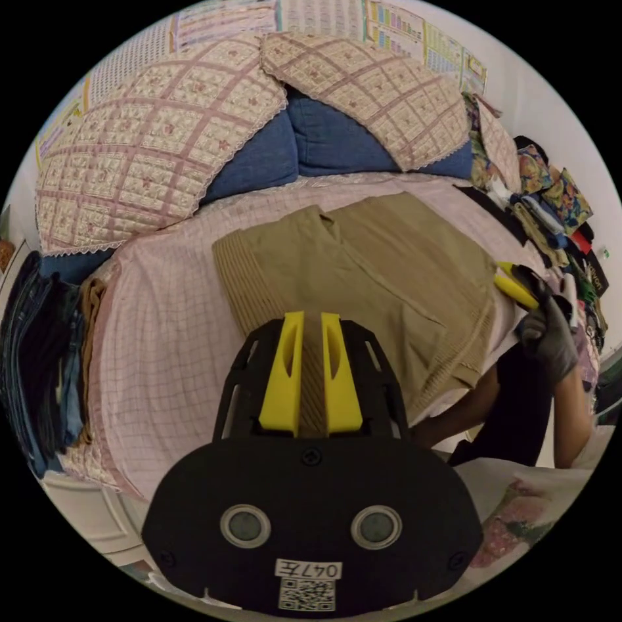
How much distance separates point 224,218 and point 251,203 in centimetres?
8.5

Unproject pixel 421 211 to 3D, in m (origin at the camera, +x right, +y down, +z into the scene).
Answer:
(0.331, -0.302, 0.452)

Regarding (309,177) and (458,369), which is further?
(309,177)

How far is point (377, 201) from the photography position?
453 mm

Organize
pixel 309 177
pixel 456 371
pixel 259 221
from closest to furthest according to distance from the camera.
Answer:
pixel 456 371 < pixel 259 221 < pixel 309 177

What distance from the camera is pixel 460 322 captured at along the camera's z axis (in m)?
0.280

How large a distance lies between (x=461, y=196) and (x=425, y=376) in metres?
0.932

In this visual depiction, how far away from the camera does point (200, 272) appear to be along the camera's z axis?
0.356 m

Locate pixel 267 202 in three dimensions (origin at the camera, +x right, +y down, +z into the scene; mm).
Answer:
(-119, -296, 450)

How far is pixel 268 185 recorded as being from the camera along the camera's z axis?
561mm

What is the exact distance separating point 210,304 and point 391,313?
0.312 metres

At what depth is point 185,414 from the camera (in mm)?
226

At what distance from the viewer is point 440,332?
0.223m

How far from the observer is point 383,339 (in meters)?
0.229

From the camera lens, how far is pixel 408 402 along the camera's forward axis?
0.187 metres

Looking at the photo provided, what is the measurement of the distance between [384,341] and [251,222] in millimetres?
409

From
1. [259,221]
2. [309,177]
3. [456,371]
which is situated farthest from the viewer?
[309,177]

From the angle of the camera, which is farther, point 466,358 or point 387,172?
point 387,172

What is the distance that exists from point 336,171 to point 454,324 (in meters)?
0.691

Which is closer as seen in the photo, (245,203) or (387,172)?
(245,203)

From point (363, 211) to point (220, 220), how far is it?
14.97 inches

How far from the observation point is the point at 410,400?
0.617 ft

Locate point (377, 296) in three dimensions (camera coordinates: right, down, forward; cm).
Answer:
(9.5, -2.1, 25.3)
